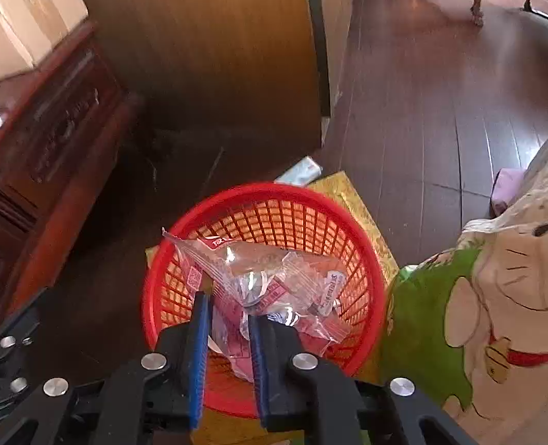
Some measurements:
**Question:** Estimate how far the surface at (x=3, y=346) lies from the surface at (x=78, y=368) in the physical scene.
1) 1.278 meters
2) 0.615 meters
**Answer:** 2

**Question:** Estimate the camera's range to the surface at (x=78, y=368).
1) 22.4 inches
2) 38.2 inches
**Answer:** 1

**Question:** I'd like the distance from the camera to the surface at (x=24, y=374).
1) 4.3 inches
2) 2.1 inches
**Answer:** 1

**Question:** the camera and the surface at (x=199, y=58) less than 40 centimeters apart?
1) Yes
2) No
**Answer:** 2

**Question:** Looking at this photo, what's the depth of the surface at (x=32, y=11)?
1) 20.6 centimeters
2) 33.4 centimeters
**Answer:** 2

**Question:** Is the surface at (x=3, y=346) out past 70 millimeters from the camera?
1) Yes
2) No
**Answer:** 1

